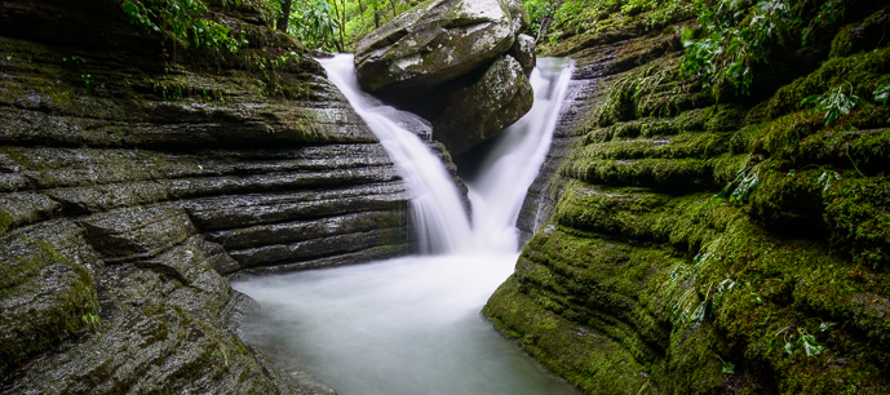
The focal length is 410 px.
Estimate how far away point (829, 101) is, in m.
2.39
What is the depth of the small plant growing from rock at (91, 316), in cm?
294.1
